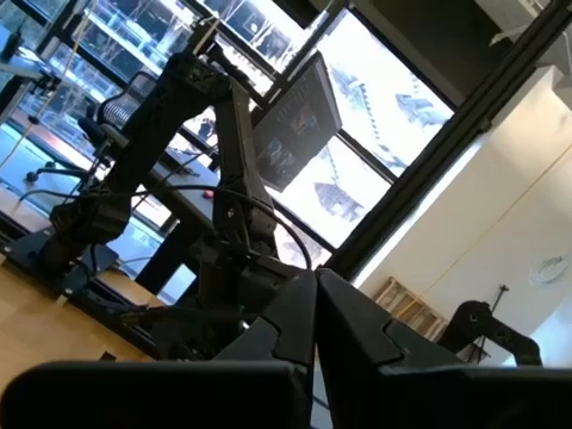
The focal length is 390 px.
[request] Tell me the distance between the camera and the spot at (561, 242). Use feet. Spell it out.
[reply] ten feet
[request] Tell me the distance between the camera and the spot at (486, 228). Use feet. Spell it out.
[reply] ten feet
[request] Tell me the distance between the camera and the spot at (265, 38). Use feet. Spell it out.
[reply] eleven feet
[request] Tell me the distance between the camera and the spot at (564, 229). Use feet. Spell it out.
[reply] ten feet
